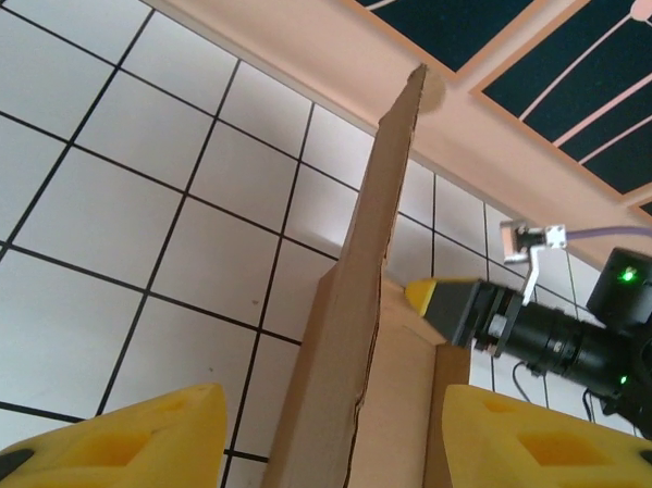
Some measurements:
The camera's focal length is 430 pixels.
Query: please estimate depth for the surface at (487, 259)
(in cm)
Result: 59.6
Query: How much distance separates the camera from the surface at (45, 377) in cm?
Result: 28.6
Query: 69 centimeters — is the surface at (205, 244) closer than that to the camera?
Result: Yes.
